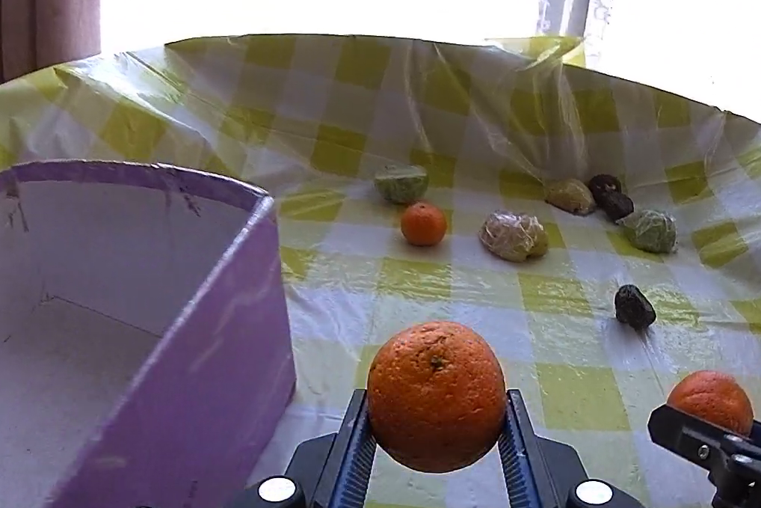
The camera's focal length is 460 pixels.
Query: Where along the depth axis is the open purple box, counting from the camera? Measure in mm.
Result: 216 millimetres
Query: To grasp the orange, what opening width is needed? Measure in mm.
Result: 33 millimetres
Query: Say which is nearer to the lens: the orange or the tabletop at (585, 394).
Result: The orange
